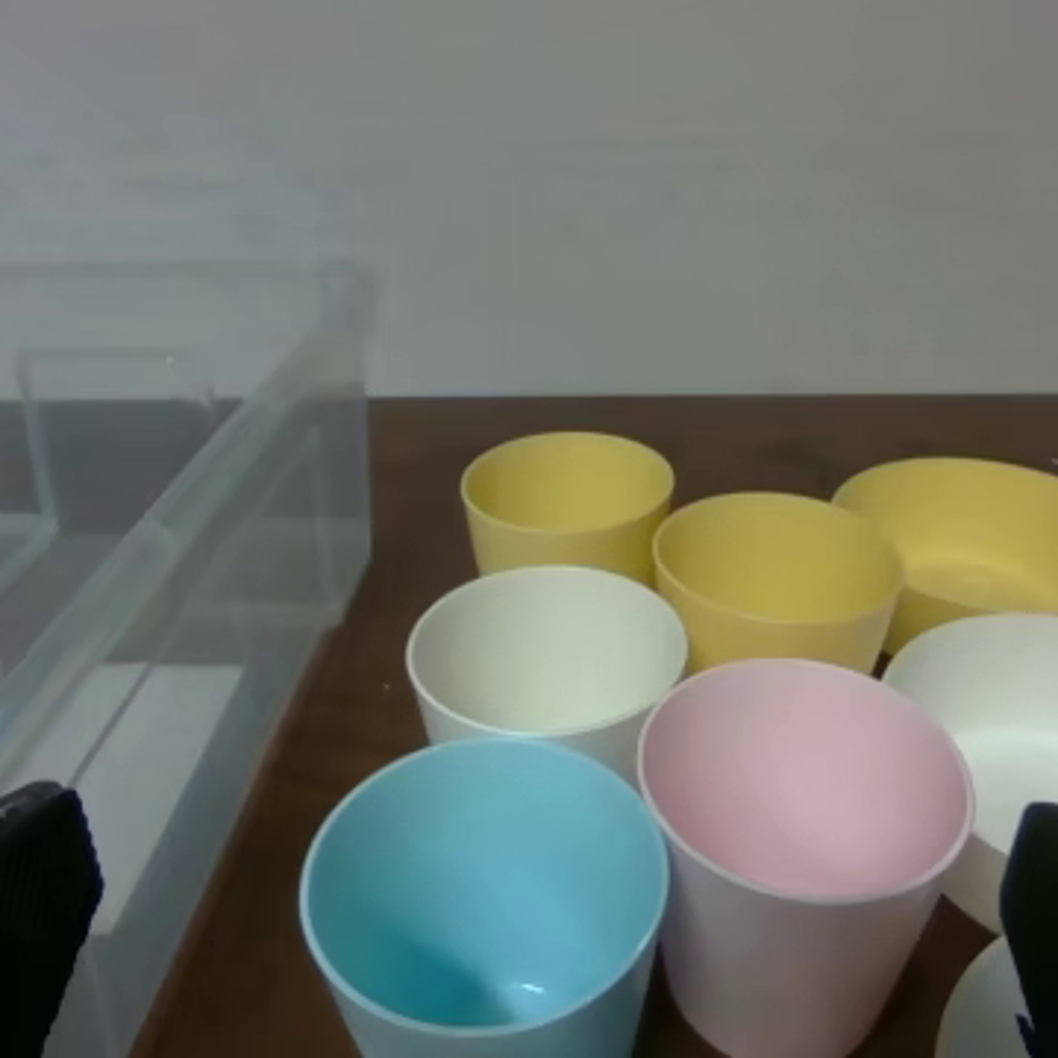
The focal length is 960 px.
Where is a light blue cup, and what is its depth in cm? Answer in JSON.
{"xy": [489, 853], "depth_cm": 24.4}
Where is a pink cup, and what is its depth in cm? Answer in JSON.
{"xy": [809, 792], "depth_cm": 26.0}
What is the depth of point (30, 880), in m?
0.080
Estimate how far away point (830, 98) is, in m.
0.522
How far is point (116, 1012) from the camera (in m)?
0.242
